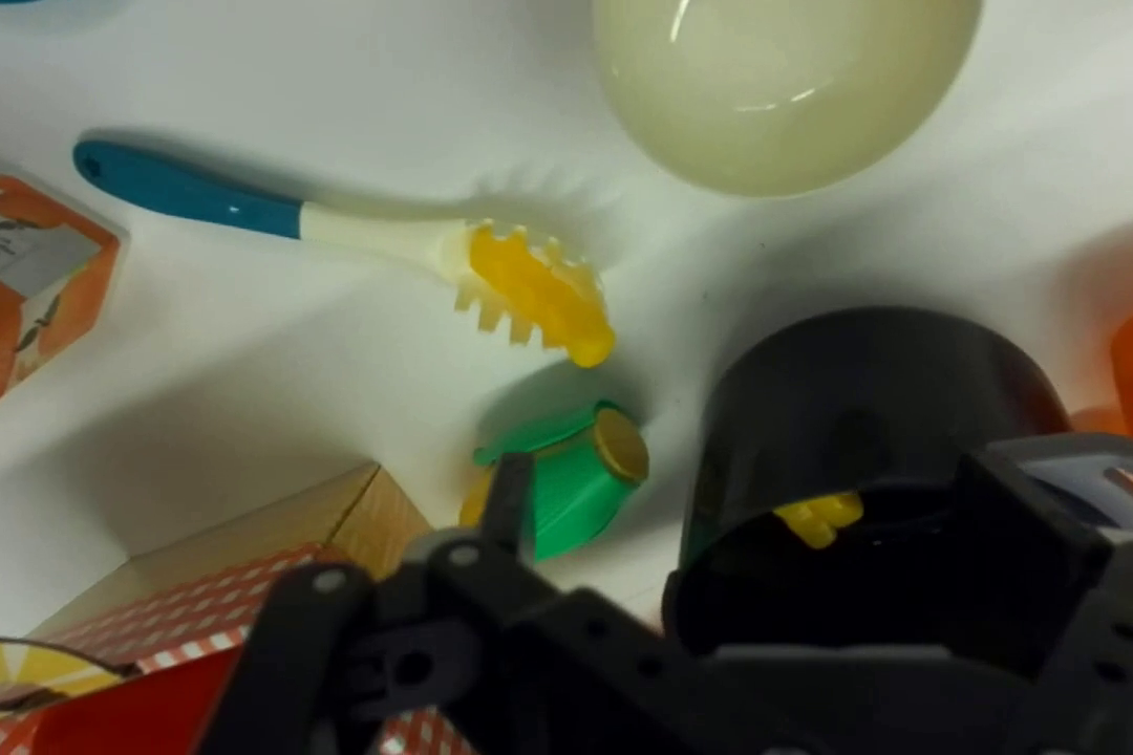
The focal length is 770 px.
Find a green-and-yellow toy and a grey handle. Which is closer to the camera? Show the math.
Green-and-yellow toy: at (583, 482), depth ≈ 24.4 cm
Grey handle: at (1116, 468), depth ≈ 16.9 cm
Depths: 16.9 < 24.4
Closer to the camera: grey handle
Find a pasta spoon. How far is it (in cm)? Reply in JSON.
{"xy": [378, 231], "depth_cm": 23.5}
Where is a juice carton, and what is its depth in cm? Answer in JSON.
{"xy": [9, 295], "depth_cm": 20.9}
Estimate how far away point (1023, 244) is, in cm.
22.6
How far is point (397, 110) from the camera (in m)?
0.221
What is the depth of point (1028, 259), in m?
0.228
